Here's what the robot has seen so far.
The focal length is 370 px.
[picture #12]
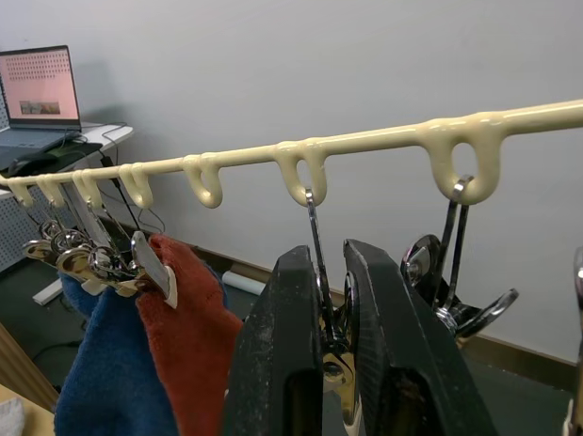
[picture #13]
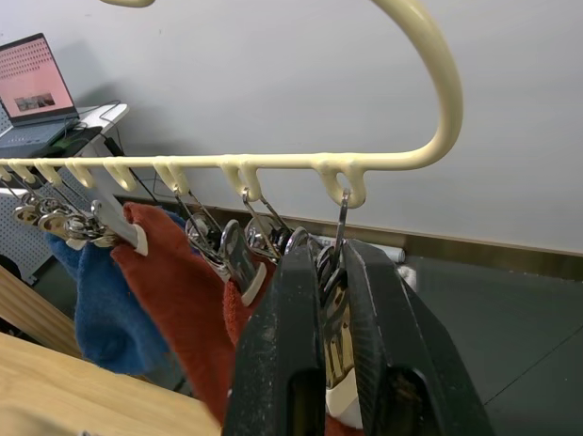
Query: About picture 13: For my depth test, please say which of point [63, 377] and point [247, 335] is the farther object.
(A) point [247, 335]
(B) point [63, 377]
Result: B
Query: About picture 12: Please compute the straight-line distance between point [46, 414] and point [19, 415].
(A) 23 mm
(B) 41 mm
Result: A
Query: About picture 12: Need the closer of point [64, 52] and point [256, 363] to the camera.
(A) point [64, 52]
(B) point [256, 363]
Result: B
